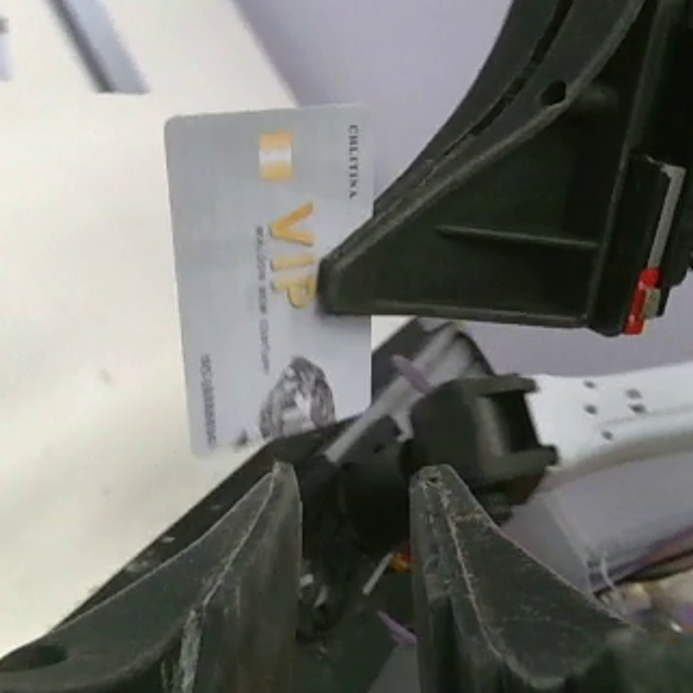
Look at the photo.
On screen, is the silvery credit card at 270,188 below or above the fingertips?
above
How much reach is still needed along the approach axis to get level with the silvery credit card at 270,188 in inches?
~3.0 inches
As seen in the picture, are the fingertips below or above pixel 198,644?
above
